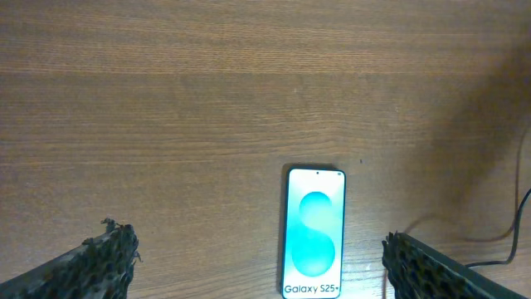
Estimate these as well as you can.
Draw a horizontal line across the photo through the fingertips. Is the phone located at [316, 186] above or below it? In the photo, the phone located at [316, 186] is above the fingertips.
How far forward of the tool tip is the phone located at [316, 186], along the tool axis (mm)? Around 209 millimeters forward.
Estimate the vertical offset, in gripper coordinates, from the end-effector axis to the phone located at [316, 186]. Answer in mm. Go 115 millimeters down.
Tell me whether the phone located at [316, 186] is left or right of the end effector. Right, that's it.
